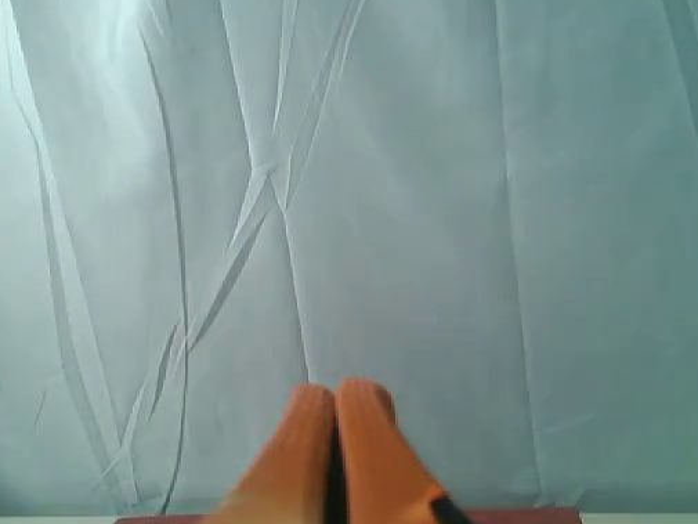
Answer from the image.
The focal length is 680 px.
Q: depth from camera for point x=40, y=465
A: About 35.0 in from the camera.
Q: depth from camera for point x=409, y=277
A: About 29.2 in from the camera.
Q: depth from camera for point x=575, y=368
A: About 28.7 in from the camera.
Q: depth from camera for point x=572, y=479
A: About 29.6 in from the camera.
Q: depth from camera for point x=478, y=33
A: About 26.6 in from the camera.
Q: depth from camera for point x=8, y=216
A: About 32.5 in from the camera.
